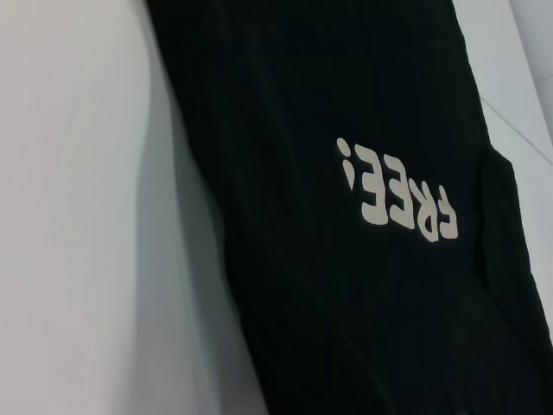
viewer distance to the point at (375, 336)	29.1 cm
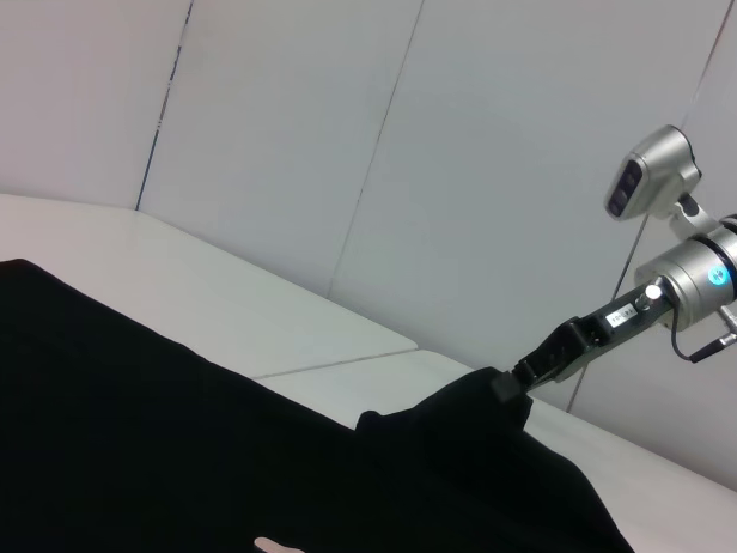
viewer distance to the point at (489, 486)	54.3 cm
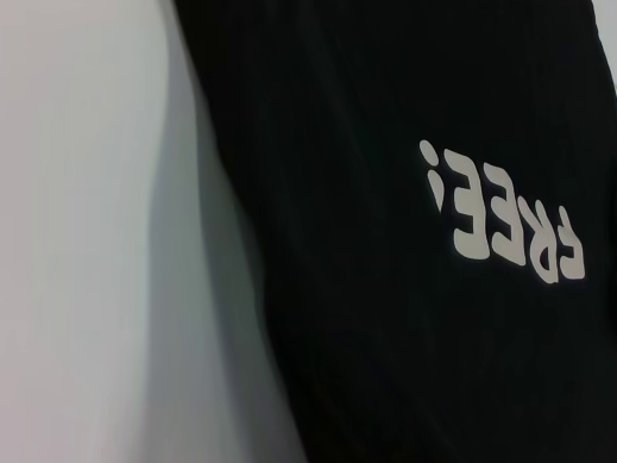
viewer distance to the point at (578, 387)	38.0 cm
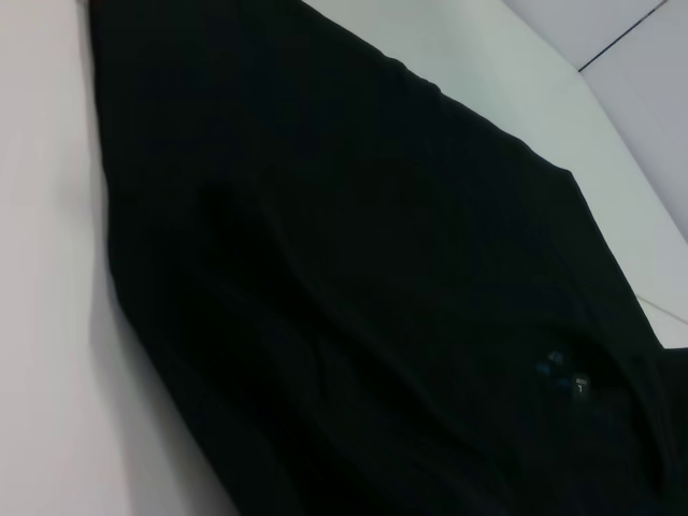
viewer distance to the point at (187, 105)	28.1 cm
